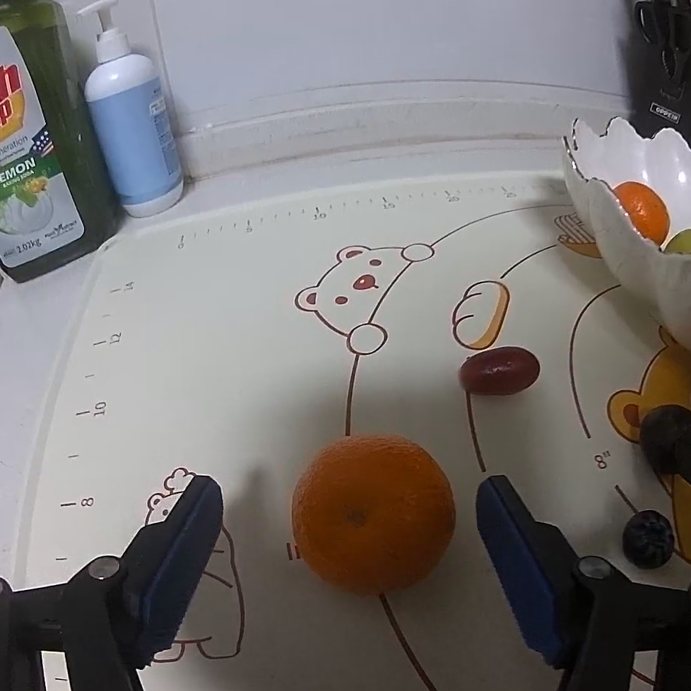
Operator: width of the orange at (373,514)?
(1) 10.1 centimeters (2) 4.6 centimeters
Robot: 2
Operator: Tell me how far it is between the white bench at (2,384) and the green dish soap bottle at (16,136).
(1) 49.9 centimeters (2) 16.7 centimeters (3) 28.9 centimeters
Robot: 2
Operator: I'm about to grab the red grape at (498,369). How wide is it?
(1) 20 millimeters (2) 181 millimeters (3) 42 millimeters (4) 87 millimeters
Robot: 1
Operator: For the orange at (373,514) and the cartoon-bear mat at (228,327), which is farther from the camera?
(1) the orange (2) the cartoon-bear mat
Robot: 2
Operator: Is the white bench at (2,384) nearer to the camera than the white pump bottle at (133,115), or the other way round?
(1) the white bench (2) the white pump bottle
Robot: 1
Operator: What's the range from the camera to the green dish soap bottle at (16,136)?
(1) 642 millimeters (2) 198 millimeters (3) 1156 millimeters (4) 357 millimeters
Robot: 2
